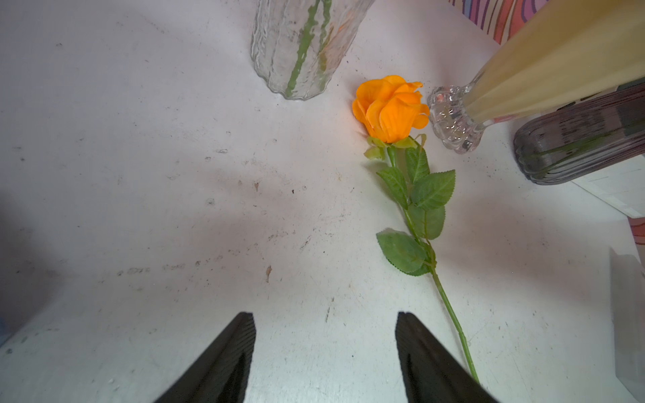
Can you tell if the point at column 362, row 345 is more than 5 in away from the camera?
Yes
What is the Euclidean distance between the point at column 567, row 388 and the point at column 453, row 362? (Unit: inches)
14.8
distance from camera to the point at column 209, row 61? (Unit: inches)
7.3
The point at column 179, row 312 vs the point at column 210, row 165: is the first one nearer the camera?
Yes
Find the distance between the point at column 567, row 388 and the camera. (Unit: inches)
10.8
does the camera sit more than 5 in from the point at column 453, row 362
No
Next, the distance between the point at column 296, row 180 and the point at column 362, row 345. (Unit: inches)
5.4
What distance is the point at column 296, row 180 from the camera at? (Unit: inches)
7.6
